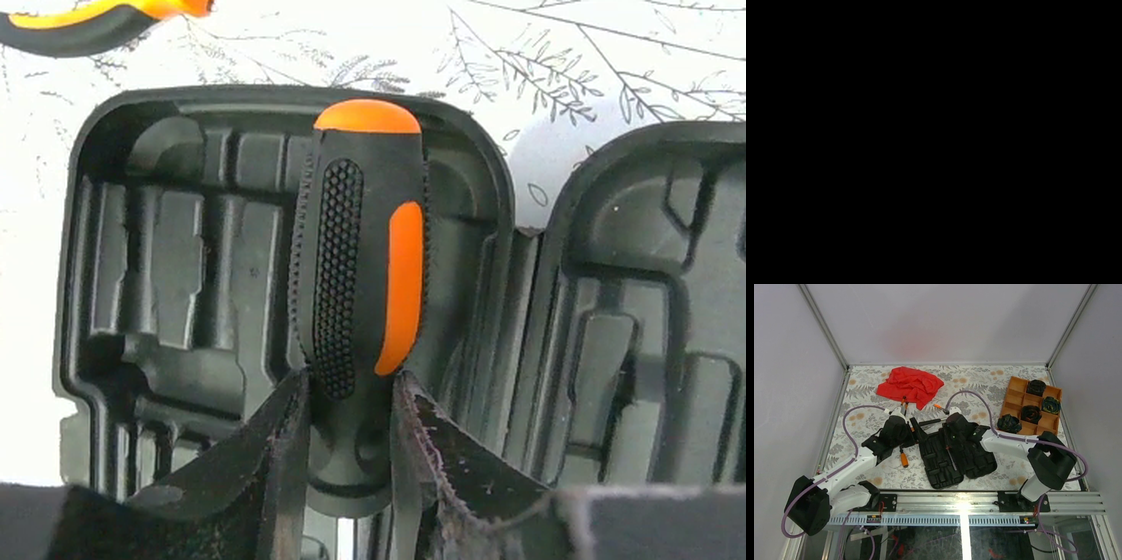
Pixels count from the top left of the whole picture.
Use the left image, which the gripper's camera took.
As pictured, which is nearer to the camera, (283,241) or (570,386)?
(570,386)

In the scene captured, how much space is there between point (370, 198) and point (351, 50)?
0.315 ft

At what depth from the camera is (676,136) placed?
5.67 inches

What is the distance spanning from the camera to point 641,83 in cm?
17.5

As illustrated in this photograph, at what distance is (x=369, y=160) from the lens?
0.393ft

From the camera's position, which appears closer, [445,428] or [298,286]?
[445,428]

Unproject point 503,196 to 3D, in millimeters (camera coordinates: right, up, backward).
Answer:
(33, 21, -156)

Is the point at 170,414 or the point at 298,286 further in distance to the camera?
the point at 170,414

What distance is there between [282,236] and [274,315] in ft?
0.083

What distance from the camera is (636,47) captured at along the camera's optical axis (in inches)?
6.86

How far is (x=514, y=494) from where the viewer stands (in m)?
0.074

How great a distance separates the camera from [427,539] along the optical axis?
3.07 inches

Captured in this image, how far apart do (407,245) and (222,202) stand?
0.088 meters

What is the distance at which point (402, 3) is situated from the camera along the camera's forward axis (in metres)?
0.191

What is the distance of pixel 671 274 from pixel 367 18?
0.121 metres

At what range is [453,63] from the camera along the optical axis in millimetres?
189

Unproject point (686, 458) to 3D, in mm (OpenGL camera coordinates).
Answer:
(89, -51, -169)

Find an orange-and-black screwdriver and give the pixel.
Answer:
(357,259)
